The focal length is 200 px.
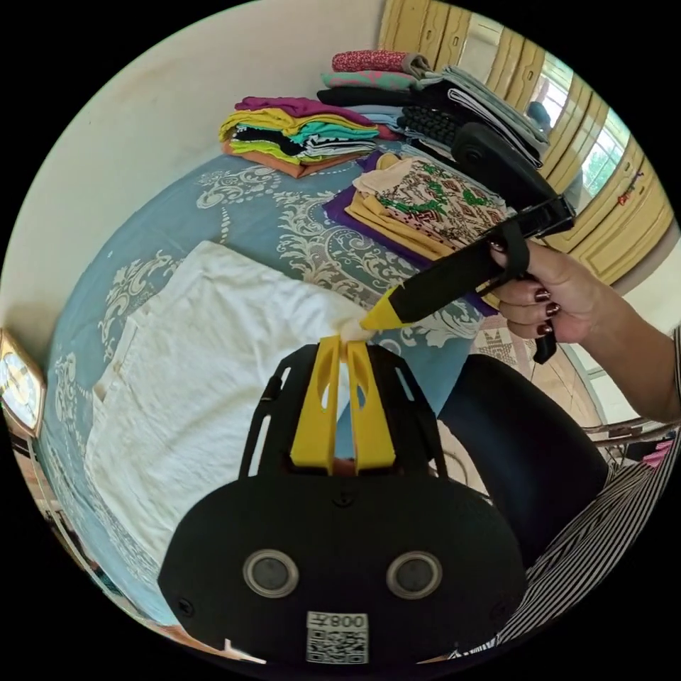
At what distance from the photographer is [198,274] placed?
0.318 m

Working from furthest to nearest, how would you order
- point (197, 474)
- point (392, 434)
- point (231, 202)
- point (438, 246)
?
1. point (231, 202)
2. point (438, 246)
3. point (197, 474)
4. point (392, 434)

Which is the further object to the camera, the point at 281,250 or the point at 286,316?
the point at 281,250

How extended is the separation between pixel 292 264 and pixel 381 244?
7.05 inches

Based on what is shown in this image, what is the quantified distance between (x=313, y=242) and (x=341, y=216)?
3.27 inches

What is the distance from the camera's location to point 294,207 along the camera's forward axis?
1.328ft

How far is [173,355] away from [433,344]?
44.7 cm

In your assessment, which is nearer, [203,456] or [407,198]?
[203,456]

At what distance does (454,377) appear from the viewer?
31.4cm

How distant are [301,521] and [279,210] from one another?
1.754 feet

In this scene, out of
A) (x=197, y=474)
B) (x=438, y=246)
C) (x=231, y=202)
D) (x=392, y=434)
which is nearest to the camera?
(x=392, y=434)

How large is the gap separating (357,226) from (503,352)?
1.273 meters

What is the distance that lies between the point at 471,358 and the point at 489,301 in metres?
0.113

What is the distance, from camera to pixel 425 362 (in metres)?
0.307

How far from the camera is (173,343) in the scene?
0.276 m

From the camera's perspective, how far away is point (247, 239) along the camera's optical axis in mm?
366

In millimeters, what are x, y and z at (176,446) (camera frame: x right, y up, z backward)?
(-260, -157, -226)

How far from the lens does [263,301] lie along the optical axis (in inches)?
12.06

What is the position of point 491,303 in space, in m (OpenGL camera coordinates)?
(0.280, 0.081, -0.306)

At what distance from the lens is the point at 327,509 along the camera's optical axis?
0.044m

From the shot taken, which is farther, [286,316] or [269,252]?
[269,252]

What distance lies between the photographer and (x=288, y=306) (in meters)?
0.303

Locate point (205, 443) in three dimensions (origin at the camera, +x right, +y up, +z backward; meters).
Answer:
(-0.202, -0.143, -0.234)
